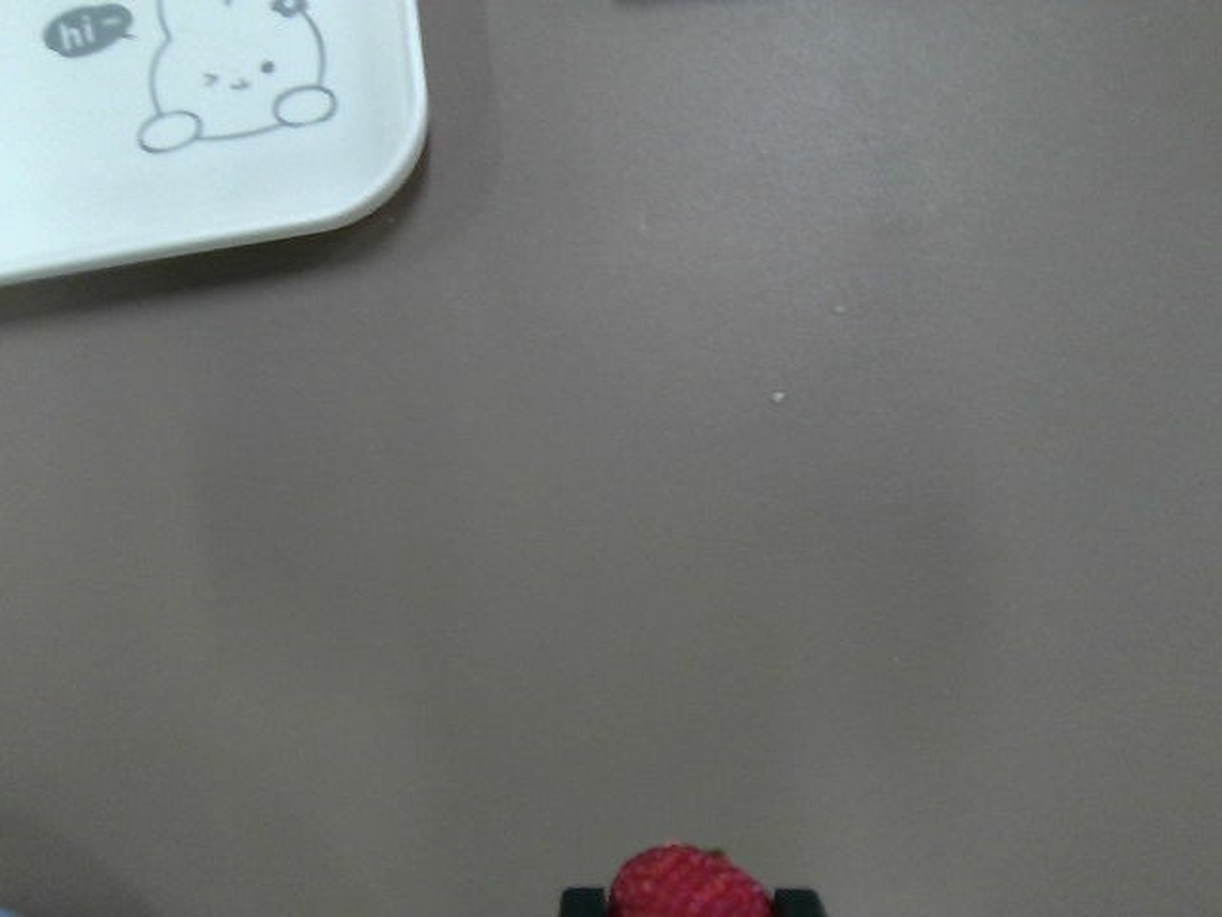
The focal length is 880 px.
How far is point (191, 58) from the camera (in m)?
0.262
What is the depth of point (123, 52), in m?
0.264
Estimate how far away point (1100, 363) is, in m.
0.226
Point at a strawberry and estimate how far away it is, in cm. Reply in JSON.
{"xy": [673, 879], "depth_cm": 14.5}
